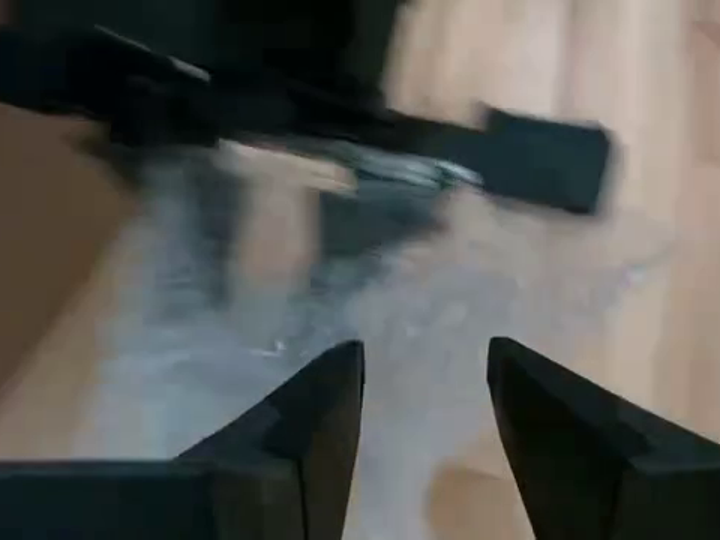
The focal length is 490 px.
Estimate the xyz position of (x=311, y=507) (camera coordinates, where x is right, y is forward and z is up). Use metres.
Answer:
(-0.006, 0.062, -0.031)

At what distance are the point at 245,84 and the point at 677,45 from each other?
14.07 inches

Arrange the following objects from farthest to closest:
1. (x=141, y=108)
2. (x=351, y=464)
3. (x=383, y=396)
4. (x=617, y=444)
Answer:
(x=383, y=396), (x=141, y=108), (x=351, y=464), (x=617, y=444)

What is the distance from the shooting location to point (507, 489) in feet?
0.757

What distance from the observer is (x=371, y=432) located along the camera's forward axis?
0.252 m

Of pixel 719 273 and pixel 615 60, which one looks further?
pixel 615 60

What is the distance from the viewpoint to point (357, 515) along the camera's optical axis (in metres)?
0.239

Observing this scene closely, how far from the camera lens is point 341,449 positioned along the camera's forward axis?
0.080 meters

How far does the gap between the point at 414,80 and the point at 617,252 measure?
203 millimetres

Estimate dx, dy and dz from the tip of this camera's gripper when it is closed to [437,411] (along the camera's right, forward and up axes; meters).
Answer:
(0.024, 0.143, -0.054)

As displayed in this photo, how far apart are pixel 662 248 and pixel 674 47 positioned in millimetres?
182

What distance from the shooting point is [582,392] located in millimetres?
75

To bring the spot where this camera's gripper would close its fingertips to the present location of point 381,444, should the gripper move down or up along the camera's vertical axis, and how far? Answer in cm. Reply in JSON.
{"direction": "down", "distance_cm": 7.0}

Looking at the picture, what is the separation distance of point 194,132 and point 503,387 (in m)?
0.121

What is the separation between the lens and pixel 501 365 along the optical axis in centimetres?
9.4

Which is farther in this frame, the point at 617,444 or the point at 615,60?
the point at 615,60

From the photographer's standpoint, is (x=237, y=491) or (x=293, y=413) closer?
(x=237, y=491)

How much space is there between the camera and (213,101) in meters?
0.151

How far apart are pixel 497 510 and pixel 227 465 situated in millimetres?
228

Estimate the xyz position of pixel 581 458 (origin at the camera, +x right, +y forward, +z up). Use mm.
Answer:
(31, 65, -26)

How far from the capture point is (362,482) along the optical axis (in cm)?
24.5

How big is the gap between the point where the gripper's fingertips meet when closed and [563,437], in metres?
0.041

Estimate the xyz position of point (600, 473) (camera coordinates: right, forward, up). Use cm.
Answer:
(3.1, 6.0, -2.6)

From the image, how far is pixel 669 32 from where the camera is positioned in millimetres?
359

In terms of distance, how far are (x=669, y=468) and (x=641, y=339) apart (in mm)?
233

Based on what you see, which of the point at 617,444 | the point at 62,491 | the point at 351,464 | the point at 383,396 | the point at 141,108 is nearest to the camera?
the point at 62,491

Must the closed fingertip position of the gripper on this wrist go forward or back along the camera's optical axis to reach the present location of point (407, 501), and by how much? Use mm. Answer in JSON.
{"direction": "forward", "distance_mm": 129}
